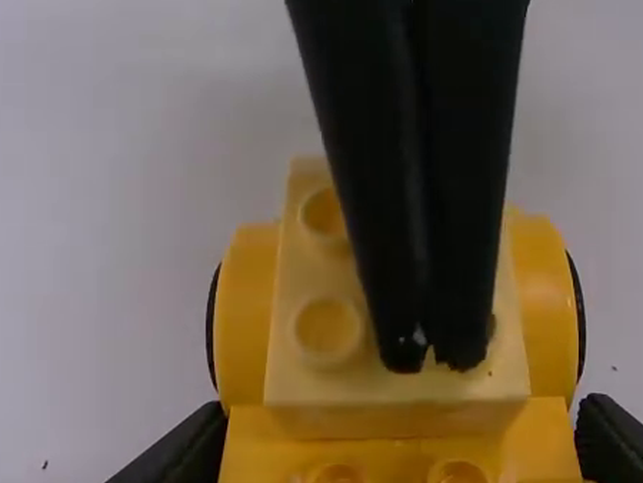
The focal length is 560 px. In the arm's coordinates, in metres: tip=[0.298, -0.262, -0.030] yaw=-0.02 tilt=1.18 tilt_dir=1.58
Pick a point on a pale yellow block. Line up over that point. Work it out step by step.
Pale yellow block: pixel (387, 417)
Going straight down, the gripper lands at: (405, 430)
Offset right in the image ≈ 0.000 m
Offset up in the image ≈ -0.008 m, ignoring height (the point only appears above the landing spot because of the viewpoint)
Image right, in the arm's axes = (cos(yaw), sin(yaw)) = (cos(-0.02), sin(-0.02)) = (1.000, -0.020)
Image up, in the arm's axes = (-sin(yaw), cos(yaw)) = (0.020, 1.000)
Move = offset right * image right + offset up * image up = 0.000 * (1.000, -0.020) + (-0.008) * (0.020, 1.000) = (0.000, -0.008) m
New position = tip + move = (0.298, -0.262) + (0.000, -0.008) = (0.298, -0.270) m
Length of the move = sqrt(0.000^2 + (-0.008)^2) = 0.008 m
Lined up to begin with (within 0.02 m)? 0.008 < 0.02, so yes
